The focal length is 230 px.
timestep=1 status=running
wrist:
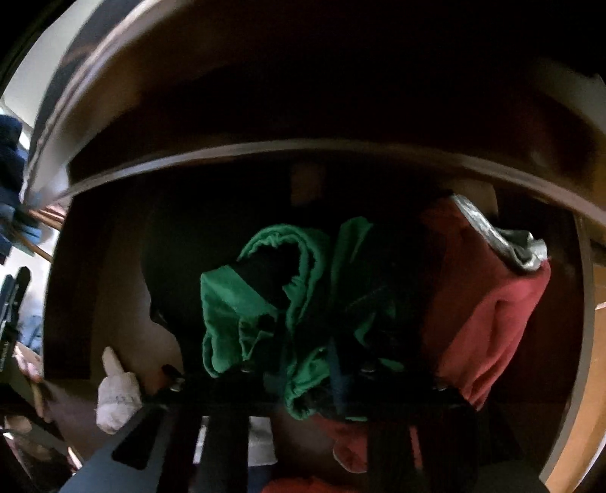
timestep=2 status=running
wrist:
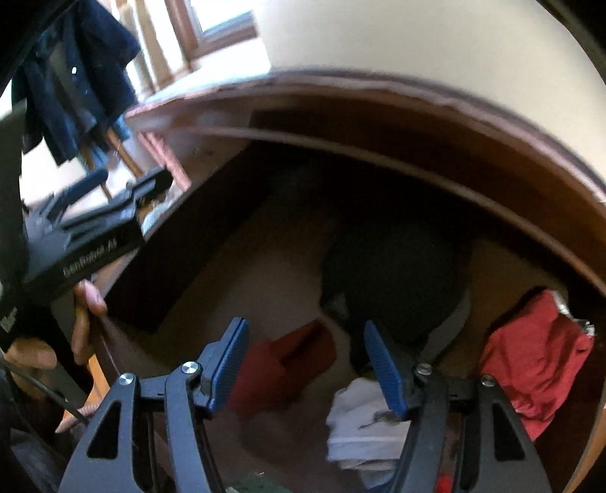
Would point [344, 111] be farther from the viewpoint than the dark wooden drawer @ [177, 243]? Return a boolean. false
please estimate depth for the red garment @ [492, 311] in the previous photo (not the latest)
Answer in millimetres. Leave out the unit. 66
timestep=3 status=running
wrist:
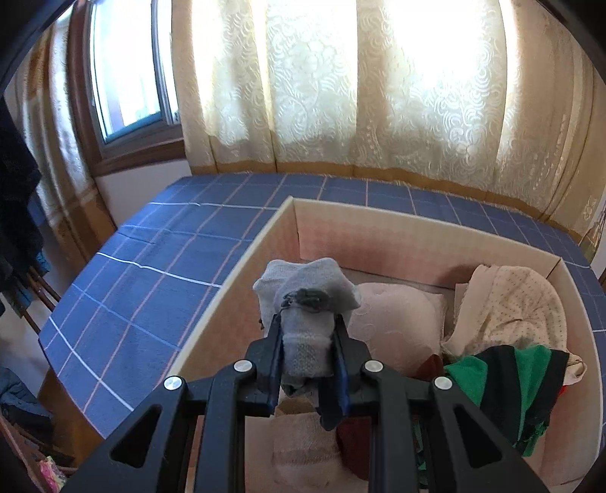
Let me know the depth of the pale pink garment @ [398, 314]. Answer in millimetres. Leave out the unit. 157
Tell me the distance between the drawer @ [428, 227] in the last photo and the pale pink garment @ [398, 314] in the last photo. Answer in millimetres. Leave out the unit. 107
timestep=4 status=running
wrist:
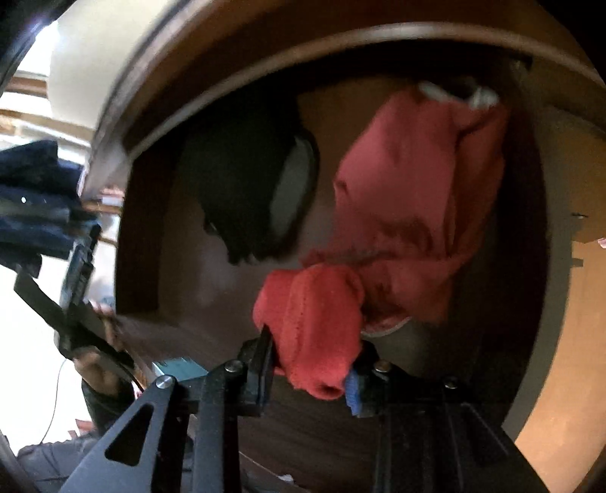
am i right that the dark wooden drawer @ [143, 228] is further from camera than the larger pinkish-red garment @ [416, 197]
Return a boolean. true
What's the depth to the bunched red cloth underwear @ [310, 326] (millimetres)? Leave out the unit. 91
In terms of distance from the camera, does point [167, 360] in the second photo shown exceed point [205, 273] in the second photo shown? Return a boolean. false
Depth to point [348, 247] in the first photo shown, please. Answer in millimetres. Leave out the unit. 94
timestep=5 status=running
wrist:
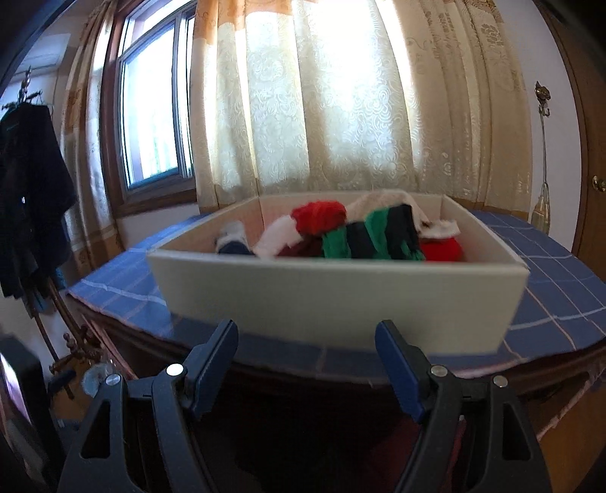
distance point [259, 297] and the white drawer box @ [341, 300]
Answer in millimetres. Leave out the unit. 66
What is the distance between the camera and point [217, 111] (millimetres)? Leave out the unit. 597
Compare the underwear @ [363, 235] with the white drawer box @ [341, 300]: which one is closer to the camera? white drawer box
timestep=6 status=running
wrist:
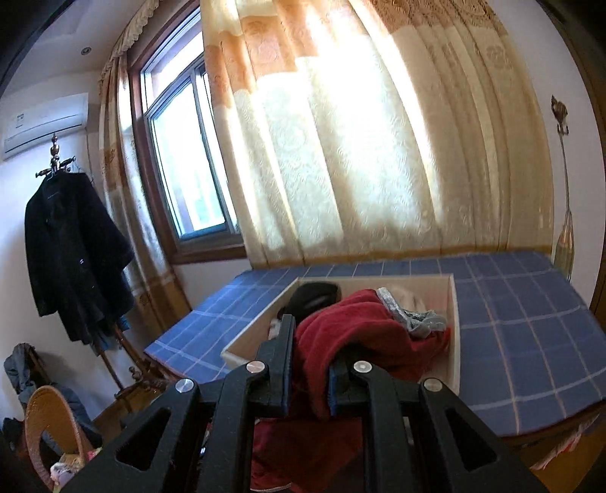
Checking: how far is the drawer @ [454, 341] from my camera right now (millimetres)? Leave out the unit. 242
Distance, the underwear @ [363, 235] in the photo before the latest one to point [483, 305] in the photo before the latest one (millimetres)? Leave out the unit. 144
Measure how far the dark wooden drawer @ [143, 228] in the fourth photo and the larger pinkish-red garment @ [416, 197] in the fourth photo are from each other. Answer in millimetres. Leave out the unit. 345
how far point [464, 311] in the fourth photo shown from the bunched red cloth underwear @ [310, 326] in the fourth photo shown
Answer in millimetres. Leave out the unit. 110
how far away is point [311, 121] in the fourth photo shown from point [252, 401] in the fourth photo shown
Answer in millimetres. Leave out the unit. 219
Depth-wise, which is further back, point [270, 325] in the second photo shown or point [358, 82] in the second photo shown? point [270, 325] in the second photo shown
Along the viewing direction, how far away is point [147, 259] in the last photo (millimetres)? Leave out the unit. 1255
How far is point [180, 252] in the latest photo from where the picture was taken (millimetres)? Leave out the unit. 1332
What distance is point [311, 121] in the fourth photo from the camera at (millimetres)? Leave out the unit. 191
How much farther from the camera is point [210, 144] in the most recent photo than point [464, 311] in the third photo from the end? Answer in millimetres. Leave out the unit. 806
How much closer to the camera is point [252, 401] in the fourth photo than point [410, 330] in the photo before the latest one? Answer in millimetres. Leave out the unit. 92
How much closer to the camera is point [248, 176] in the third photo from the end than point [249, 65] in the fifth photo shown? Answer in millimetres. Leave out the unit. 306
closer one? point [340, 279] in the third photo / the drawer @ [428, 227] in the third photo point [340, 279] in the third photo
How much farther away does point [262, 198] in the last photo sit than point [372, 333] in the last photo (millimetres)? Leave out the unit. 709
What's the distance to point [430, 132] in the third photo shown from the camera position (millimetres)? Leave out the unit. 345
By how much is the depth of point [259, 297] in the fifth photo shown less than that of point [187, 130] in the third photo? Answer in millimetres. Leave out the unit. 277
